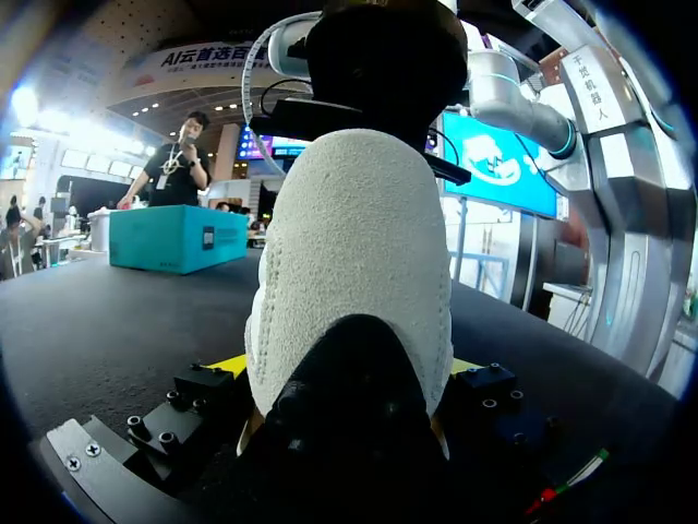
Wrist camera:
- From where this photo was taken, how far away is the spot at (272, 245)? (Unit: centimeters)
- 6.7 centimeters
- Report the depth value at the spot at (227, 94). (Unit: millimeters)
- 4772 millimeters
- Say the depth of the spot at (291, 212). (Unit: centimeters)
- 6.5 centimeters
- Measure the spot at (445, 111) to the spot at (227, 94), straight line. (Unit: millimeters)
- 6855 millimeters
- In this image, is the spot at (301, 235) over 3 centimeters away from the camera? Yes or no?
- Yes
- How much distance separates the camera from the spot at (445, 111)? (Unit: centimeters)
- 130.2 centimeters
